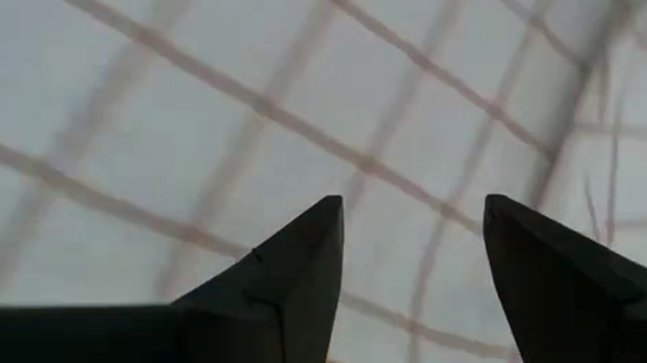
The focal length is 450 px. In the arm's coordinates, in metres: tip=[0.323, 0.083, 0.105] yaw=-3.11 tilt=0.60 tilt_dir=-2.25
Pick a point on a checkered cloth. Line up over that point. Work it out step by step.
Checkered cloth: pixel (225, 53)
Going straight down, the gripper lands at: (303, 203)
Gap right in the image ~ -0.038 m
Gap up in the image ~ 0.066 m
Image right, in the arm's axes = (cos(yaw), sin(yaw)) = (cos(-3.11), sin(-3.11)) = (-1.000, -0.032)
Image up, in the arm's axes = (-sin(yaw), cos(yaw)) = (0.032, -1.000)
Move = gap right * image right + gap up * image up = -0.038 * (-1.000, -0.032) + 0.066 * (0.032, -1.000) = (0.040, -0.065) m
Target = tip + move = (0.323, 0.083) + (0.040, -0.065) = (0.363, 0.018) m
Distance to move = sqrt(0.040**2 + (-0.065)**2) = 0.076 m
Lined up to begin with (within 0.02 m)? 0.076 >= 0.02, so no
